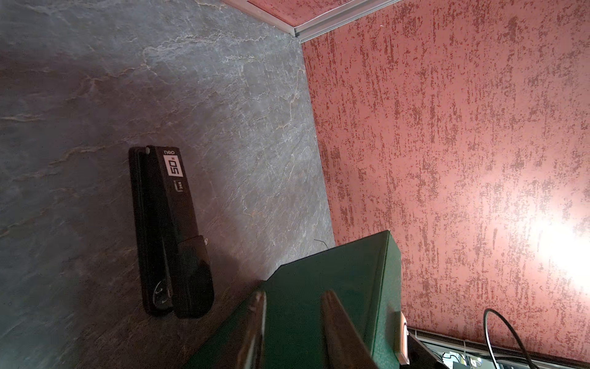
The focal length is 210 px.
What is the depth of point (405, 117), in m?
0.567
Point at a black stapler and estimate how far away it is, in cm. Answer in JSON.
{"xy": [172, 236], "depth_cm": 17.6}
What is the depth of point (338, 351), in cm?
6.4
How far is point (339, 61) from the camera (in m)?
0.587
